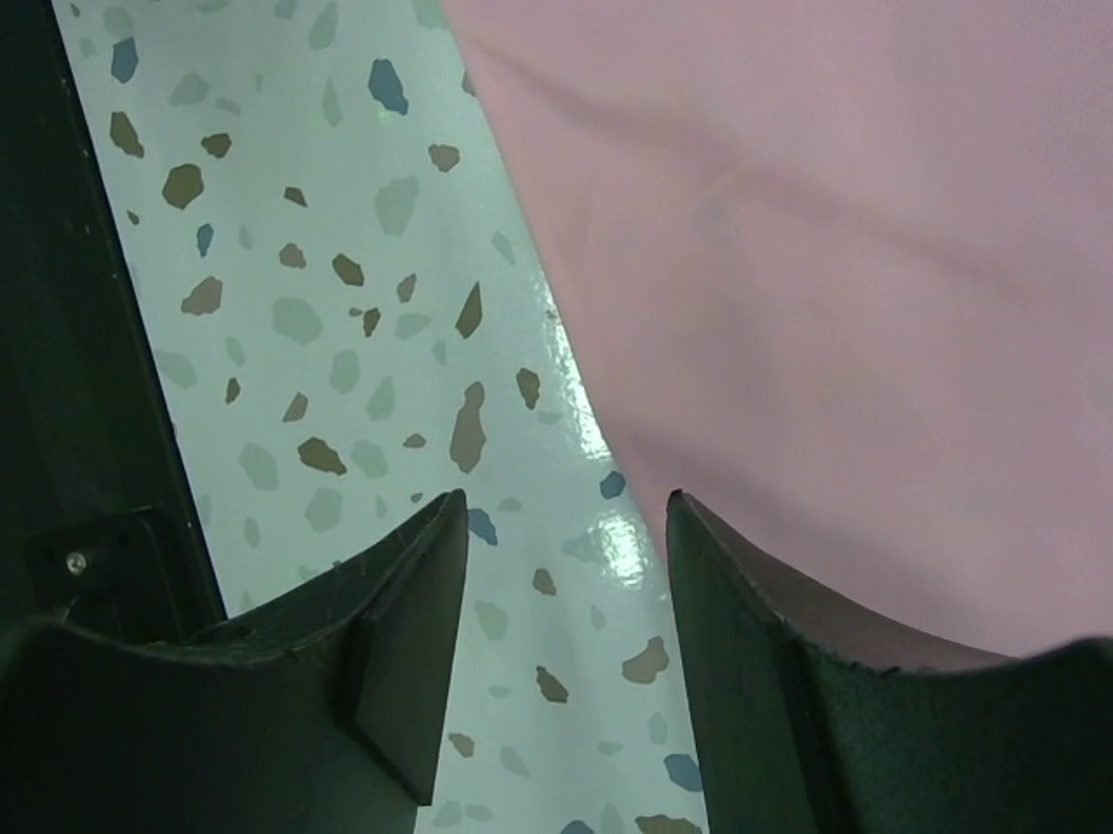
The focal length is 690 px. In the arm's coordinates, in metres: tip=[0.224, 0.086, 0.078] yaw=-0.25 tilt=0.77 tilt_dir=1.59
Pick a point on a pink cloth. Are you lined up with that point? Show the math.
Pink cloth: pixel (870, 261)
Spot straight below the gripper: (623, 452)
Gap right in the image ≈ 0.070 m
Gap up in the image ≈ 0.058 m
Image right, in the arm's axes = (cos(yaw), sin(yaw)) = (cos(-0.25), sin(-0.25)) = (0.969, -0.247)
Image up, in the arm's axes = (-sin(yaw), cos(yaw)) = (0.247, 0.969)
Move = gap right × image right + gap up × image up = 0.070 × (0.969, -0.247) + 0.058 × (0.247, 0.969) = (0.082, 0.039) m
Goal = tip + move = (0.224, 0.086) + (0.082, 0.039) = (0.306, 0.125) m
Length of the move = √(0.082² + 0.039²) = 0.091 m
Lined up (within 0.02 m)? 0.091 ≥ 0.02, so no
